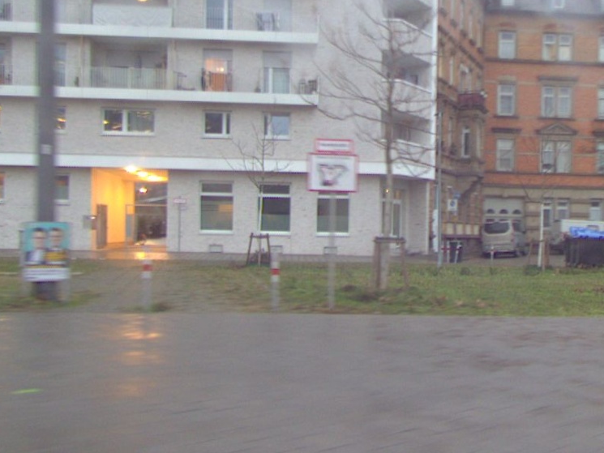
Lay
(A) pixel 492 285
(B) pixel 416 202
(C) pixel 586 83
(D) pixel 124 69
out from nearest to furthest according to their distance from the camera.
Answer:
(A) pixel 492 285 < (D) pixel 124 69 < (B) pixel 416 202 < (C) pixel 586 83

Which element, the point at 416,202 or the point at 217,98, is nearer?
the point at 217,98

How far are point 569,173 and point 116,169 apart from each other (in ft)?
99.1

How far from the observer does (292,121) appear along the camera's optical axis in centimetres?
3798

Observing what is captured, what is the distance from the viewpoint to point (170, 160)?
1485 inches

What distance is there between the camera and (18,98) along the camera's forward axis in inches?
1483

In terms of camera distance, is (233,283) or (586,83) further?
(586,83)

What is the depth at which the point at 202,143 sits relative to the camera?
37850mm

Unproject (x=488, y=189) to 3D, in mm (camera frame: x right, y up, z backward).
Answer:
(12546, 2437, -53401)

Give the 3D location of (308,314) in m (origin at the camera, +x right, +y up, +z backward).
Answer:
(0.10, -1.21, -11.57)

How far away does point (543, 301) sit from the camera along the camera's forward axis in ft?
50.1

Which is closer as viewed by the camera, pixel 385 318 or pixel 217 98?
pixel 385 318

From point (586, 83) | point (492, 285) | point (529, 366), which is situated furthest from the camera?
point (586, 83)

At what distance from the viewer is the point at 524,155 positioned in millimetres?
53498

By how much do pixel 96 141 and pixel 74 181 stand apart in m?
2.11

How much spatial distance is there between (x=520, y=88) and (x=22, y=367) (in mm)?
50225

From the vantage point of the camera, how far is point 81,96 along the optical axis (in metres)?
37.3

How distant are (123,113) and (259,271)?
18.2 m

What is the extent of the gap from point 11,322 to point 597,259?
24753mm

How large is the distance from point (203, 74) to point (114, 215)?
9.83 m

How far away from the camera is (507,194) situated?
176ft

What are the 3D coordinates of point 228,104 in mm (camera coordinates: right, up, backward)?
(-3382, 5469, -37893)

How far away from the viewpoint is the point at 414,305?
13.3 metres
